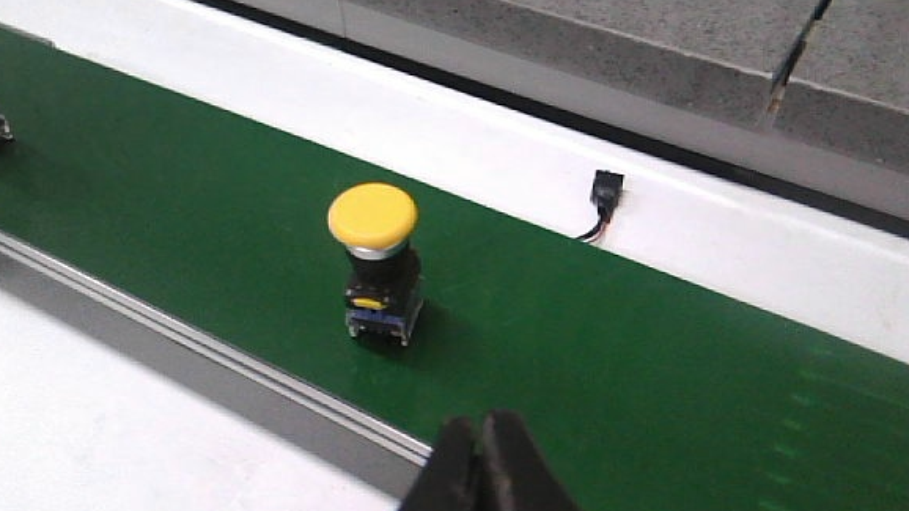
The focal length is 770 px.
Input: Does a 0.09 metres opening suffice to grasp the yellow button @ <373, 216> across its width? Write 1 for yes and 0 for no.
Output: 1
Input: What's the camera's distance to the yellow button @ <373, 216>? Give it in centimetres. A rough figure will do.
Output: 32 centimetres
